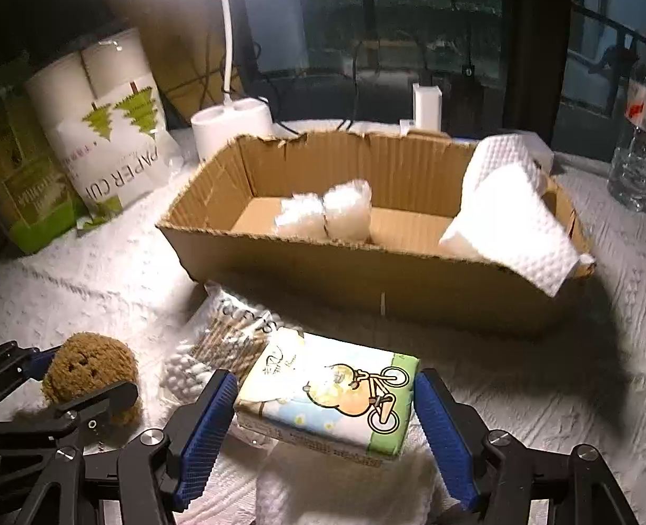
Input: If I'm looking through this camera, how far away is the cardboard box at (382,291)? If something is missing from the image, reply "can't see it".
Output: 17.4 cm
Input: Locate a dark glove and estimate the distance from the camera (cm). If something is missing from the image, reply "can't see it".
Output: can't see it
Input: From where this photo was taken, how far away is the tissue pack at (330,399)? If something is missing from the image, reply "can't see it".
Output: 10.7 cm
